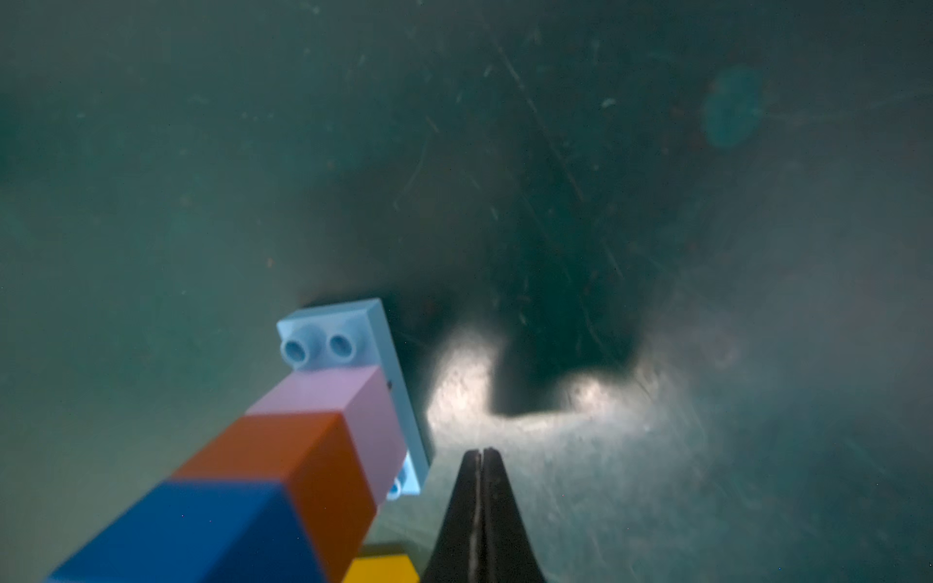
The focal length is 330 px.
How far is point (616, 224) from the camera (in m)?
0.081
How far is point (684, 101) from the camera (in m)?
0.070
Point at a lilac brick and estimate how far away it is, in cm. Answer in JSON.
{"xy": [351, 391], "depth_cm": 8.4}
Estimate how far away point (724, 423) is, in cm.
9.0
